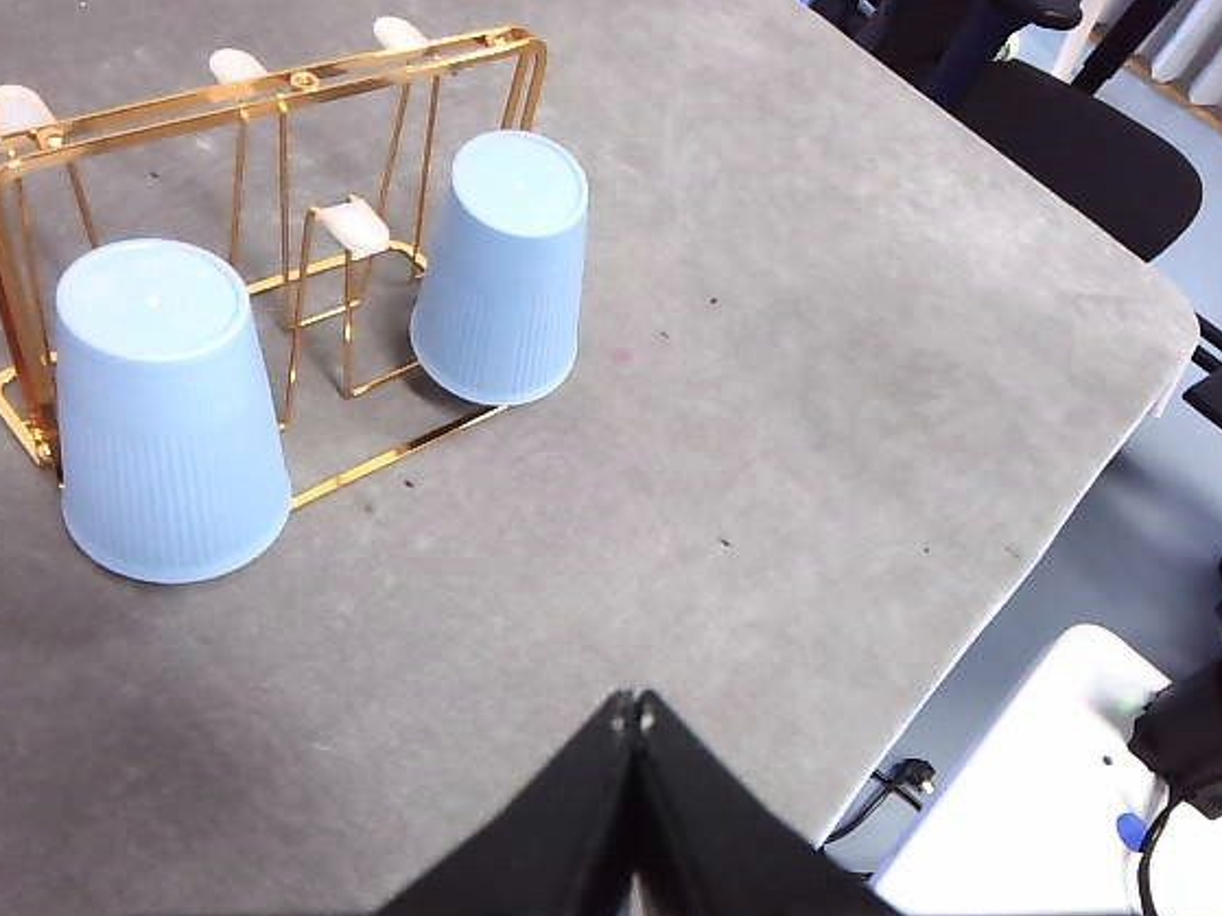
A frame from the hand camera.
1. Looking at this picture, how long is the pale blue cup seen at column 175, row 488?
~12.9 cm.
